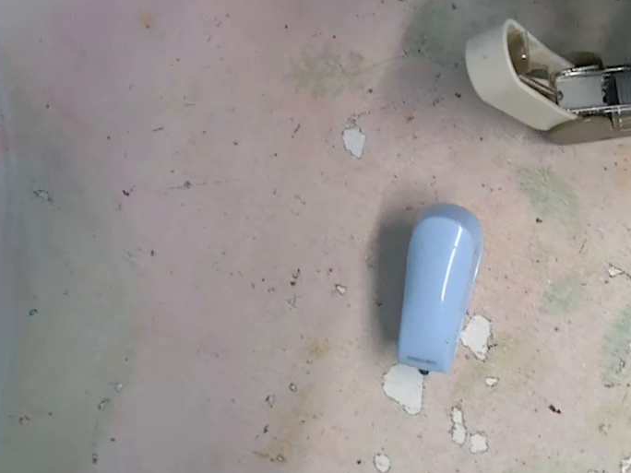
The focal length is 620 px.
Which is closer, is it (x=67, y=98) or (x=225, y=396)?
(x=225, y=396)

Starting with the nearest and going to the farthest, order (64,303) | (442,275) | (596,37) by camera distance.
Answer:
(442,275)
(596,37)
(64,303)

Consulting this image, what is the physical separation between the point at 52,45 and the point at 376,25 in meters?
0.143

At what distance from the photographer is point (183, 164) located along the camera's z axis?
0.966 ft

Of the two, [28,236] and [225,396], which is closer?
[225,396]

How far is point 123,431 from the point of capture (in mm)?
284

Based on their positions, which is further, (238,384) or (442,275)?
(238,384)

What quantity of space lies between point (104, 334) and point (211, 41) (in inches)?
4.99

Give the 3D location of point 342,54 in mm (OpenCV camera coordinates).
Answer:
(15, -73, 284)

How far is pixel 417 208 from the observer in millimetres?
266

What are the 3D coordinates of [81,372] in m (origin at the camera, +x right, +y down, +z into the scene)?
(-0.093, 0.056, 0.292)

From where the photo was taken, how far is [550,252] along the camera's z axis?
0.248 meters

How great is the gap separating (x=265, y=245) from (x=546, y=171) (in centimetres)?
12.4

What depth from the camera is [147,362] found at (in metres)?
0.285

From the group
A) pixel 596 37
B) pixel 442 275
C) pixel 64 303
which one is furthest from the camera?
pixel 64 303

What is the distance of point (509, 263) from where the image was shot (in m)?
0.252

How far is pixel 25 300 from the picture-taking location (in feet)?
0.994

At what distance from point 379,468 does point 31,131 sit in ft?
0.670

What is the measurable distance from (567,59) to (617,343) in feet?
0.381

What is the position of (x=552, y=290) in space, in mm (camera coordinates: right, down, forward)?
(100, 22, 245)

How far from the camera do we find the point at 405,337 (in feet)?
0.751

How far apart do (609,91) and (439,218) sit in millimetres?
78

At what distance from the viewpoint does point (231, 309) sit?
280 millimetres
